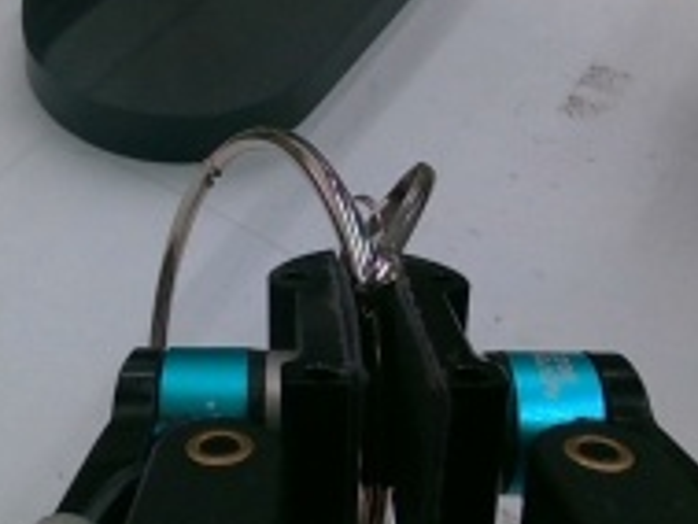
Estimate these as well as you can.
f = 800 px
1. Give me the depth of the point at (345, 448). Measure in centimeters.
8.4 centimeters
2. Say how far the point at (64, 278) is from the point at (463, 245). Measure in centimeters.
16.7 centimeters
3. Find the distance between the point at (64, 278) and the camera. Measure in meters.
0.312 meters
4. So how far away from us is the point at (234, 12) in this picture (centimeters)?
42.2 centimeters
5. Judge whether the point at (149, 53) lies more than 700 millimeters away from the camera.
no
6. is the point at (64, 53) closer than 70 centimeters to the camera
yes
